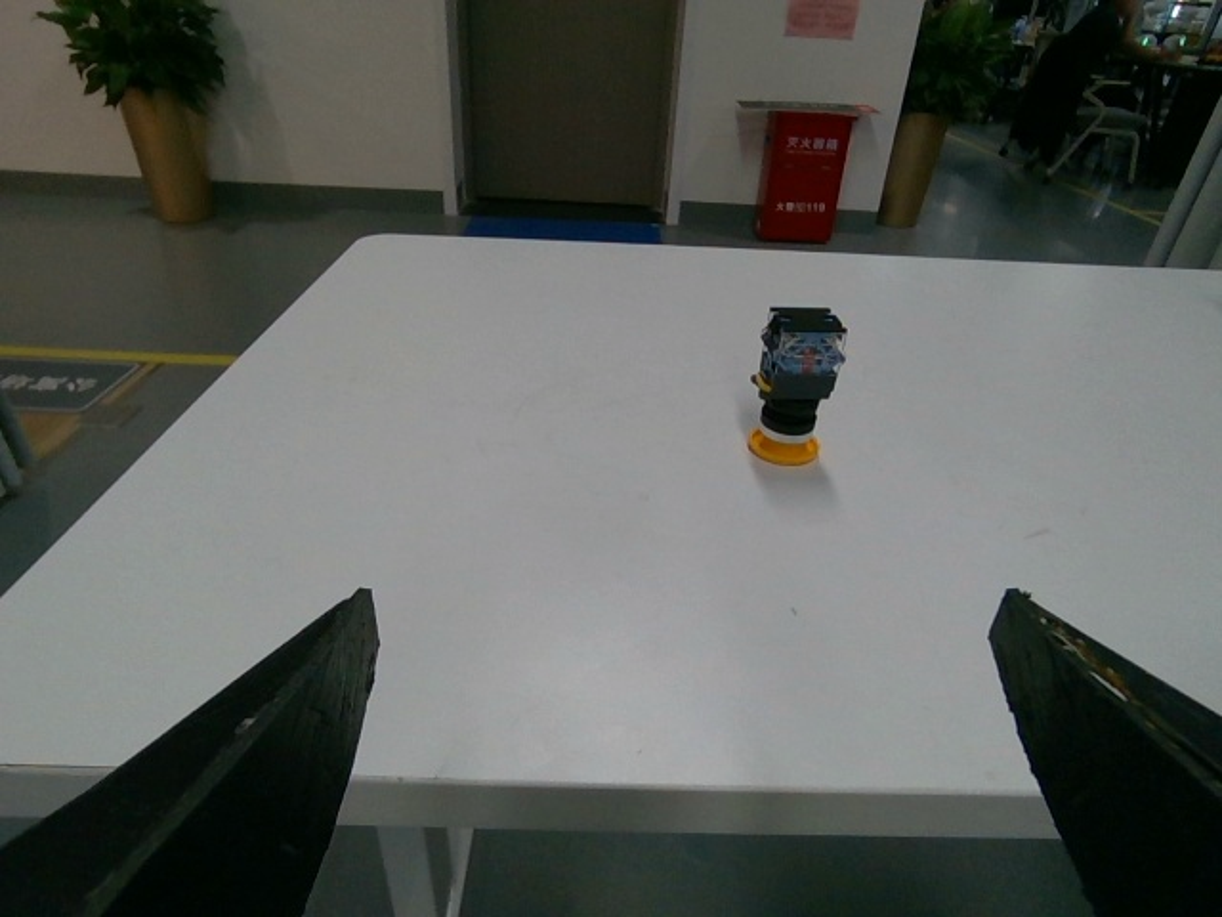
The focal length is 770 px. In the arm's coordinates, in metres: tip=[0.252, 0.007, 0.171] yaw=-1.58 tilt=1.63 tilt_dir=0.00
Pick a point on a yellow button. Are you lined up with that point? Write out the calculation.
Yellow button: at (797, 388)
Spot straight below the gripper: below the picture
Error right in the picture ≈ 0.087 m
Error up in the picture ≈ 0.285 m
Picture right, in the arm's axes = (cos(yaw), sin(yaw)) = (cos(-1.58), sin(-1.58)) = (-0.009, -1.000)
Picture up, in the arm's axes = (-sin(yaw), cos(yaw)) = (1.000, -0.009)
Move = error right * picture right + error up * picture up = 0.087 * (-0.009, -1.000) + 0.285 * (1.000, -0.009) = (0.284, -0.090) m
Target = tip + move = (0.252, 0.007) + (0.284, -0.090) = (0.536, -0.083) m
Length of the move = sqrt(0.284^2 + (-0.090)^2) = 0.298 m
Lined up (within 0.02 m)? 0.298 >= 0.02, so no
